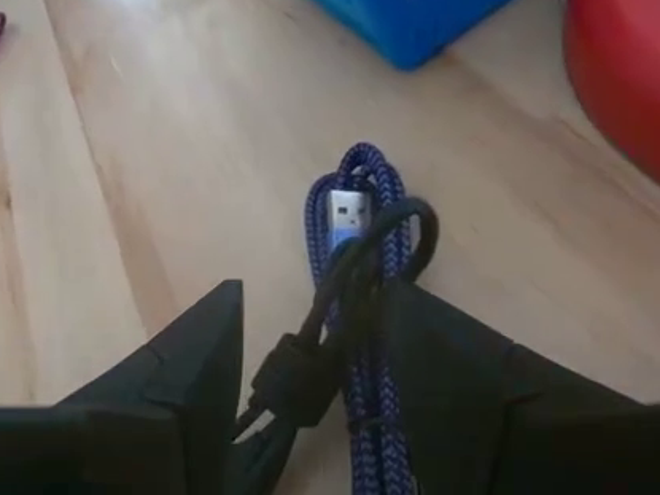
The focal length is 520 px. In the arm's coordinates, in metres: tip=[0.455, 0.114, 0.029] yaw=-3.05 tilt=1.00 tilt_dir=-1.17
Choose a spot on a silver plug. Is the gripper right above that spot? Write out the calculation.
Silver plug: at (344, 217)
Where the gripper would land: (348, 329)
Offset right in the picture ≈ 0.001 m
Offset up in the picture ≈ 0.033 m
Picture right, in the arm's axes = (cos(yaw), sin(yaw)) = (cos(-3.05), sin(-3.05)) = (-0.996, -0.091)
Picture up, in the arm's axes = (-sin(yaw), cos(yaw)) = (0.091, -0.996)
Move = offset right × picture right + offset up × picture up = 0.001 × (-0.996, -0.091) + 0.033 × (0.091, -0.996) = (0.002, -0.033) m
Target = tip + move = (0.455, 0.114) + (0.002, -0.033) = (0.457, 0.081) m
Distance to move = √(0.002² + (-0.033)²) = 0.033 m
Lined up (within 0.02 m)? 0.033 ≥ 0.02, so no
